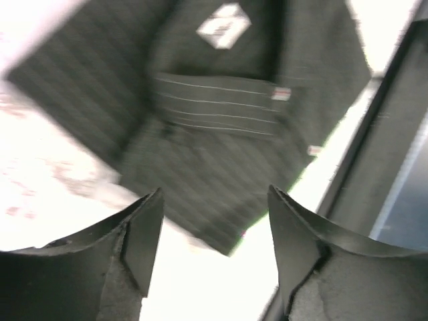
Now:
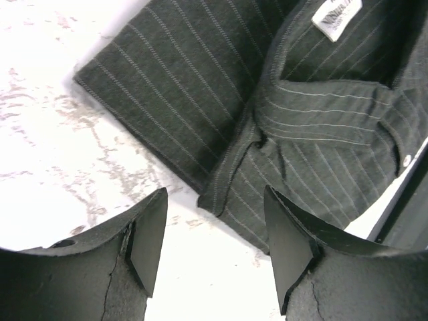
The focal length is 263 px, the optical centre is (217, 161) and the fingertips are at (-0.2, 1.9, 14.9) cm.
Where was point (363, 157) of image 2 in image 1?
[272, 146]
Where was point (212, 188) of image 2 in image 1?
[131, 169]
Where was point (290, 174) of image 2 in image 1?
[206, 160]
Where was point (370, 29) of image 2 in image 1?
[252, 40]
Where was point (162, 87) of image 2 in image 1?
[82, 85]
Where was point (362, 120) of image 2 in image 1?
[261, 113]
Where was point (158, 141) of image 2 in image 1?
[82, 129]
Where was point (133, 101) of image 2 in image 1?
[59, 96]
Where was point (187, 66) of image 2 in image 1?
[102, 68]
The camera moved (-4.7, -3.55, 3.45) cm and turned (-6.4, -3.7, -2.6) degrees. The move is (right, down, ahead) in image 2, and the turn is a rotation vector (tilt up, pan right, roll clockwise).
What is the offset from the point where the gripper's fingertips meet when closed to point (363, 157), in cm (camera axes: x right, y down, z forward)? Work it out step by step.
Match in image 1: (272, 146)
Lens distortion: small
Corrected for the turn = (272, 146) rotated by (6.4, 3.7, 2.6) degrees = (292, 119)
Shift in x = 292 - 363 = -71 px
Pixels from centre = 292 - 217 = 75 px
Depth = (focal length * move right - pixels from centre * move ahead) / shift = (263 * (-4.7) - 75 * 3.45) / (-71) = (-1236.1 - 258.75) / (-71) = -1494.85 / (-71) = 21.1 cm
Right of the camera = (x - centre x) * depth / focal length = (363 - 217) * 21.1 / 263 = 11.7 cm
Down from the camera = (y - centre y) * depth / focal length = (157 - 161) * 21.1 / 263 = -0.3 cm
From the fingertips = (right, down, depth) - fingertips = (11.7, -0.3, 21.1) - (-0.2, 1.9, 14.9) = (11.9, -2.2, 6.2) cm
Is that point where the fingertips would close? no
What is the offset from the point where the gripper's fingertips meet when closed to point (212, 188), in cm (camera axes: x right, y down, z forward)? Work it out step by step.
Match in image 1: (131, 169)
Lens distortion: small
Corrected for the turn = (131, 169) rotated by (6.4, 3.7, 2.6) degrees = (150, 136)
Shift in x = 150 - 212 = -62 px
Pixels from centre = 150 - 217 = -67 px
Depth = (focal length * move right - pixels from centre * move ahead) / shift = (263 * (-4.7) - (-67) * 3.45) / (-62) = (-1236.1 - (-231.15)) / (-62) = -1004.95 / (-62) = 16.2 cm
Right of the camera = (x - centre x) * depth / focal length = (212 - 217) * 16.2 / 263 = -0.3 cm
Down from the camera = (y - centre y) * depth / focal length = (188 - 161) * 16.2 / 263 = 1.7 cm
From the fingertips = (right, down, depth) - fingertips = (-0.3, 1.7, 16.2) - (-0.2, 1.9, 14.9) = (-0.1, -0.2, 1.3) cm
Is that point where the fingertips would close? maybe
